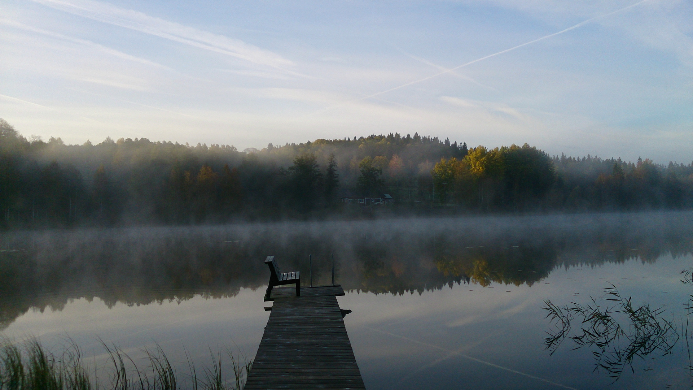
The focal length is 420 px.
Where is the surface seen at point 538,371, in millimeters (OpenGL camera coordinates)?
(3675, -3362, -8070)

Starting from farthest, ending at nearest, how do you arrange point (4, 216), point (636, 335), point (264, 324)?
point (4, 216), point (264, 324), point (636, 335)

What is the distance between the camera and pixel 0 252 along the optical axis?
29.2m

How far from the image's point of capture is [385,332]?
10516mm

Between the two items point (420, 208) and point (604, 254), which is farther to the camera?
point (420, 208)

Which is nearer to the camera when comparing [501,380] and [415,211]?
[501,380]

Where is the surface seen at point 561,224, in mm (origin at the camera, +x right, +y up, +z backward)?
(27163, -3708, -53250)

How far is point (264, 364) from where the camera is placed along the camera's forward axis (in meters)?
6.50

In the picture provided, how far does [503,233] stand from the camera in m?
39.5

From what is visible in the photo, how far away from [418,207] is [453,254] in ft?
148

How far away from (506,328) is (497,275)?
7.55m

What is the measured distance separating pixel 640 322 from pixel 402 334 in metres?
5.69

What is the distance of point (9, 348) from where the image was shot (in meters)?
8.40

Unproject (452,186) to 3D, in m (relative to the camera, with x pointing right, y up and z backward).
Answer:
(18.42, 1.53, -73.31)

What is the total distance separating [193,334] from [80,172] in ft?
217

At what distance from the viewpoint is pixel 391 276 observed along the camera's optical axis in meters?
18.8

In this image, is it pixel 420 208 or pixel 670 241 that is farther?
pixel 420 208

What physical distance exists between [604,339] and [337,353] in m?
6.66

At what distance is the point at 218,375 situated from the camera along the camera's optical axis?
7430mm

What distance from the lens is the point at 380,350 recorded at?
923 cm

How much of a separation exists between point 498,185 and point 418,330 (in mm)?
69170

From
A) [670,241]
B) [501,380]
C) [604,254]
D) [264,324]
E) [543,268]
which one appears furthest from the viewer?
[670,241]

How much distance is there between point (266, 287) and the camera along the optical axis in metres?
16.5
